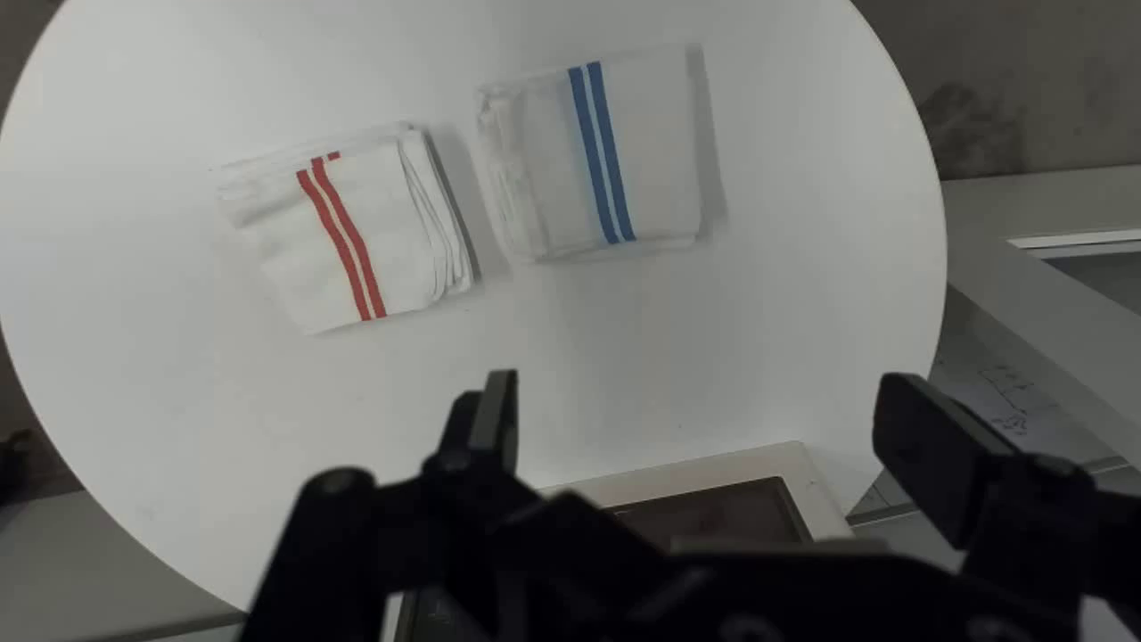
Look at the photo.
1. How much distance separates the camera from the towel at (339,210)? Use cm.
Maybe 54.5 centimeters.
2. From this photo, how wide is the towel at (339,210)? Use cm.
About 17.8 centimeters, judging by the image.
